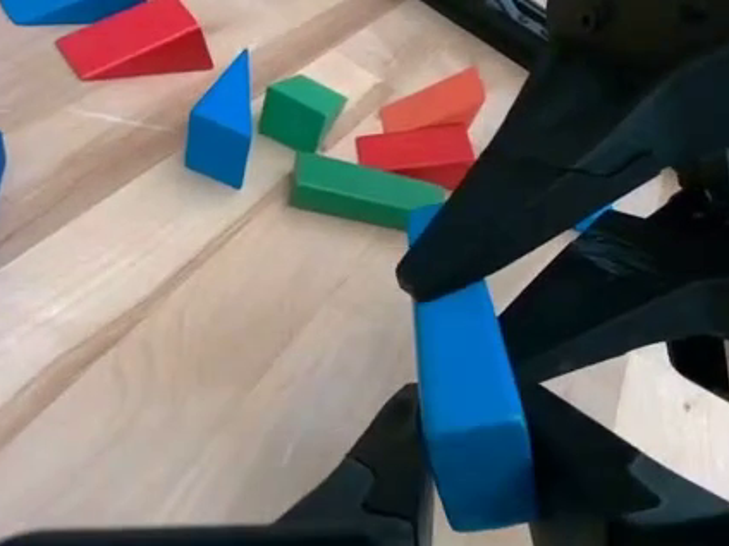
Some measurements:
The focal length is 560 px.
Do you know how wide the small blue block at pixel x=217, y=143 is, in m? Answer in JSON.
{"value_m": 0.023}
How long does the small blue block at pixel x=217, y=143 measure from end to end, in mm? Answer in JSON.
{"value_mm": 50}
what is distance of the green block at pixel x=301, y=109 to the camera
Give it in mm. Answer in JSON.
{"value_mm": 263}
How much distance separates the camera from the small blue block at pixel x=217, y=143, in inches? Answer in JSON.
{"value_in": 9.1}
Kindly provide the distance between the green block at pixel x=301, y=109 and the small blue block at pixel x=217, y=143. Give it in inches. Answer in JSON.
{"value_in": 2.0}
